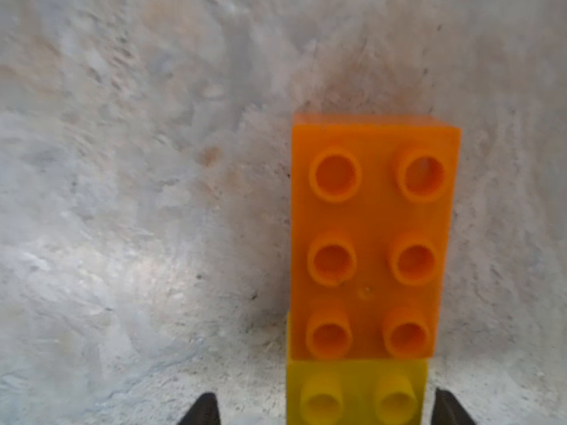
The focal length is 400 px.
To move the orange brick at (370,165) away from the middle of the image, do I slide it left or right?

right

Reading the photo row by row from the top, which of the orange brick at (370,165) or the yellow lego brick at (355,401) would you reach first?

the orange brick

